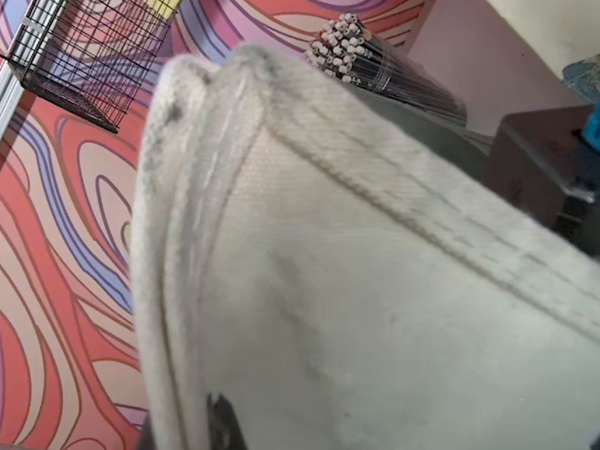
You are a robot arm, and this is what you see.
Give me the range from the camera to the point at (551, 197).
13.0 centimetres.
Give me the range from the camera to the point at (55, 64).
51.3 centimetres.
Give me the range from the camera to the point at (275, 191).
9.2 centimetres.
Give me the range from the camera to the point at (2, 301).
58.1 centimetres.
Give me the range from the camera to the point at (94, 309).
65.3 centimetres.
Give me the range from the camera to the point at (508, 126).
14.3 centimetres.
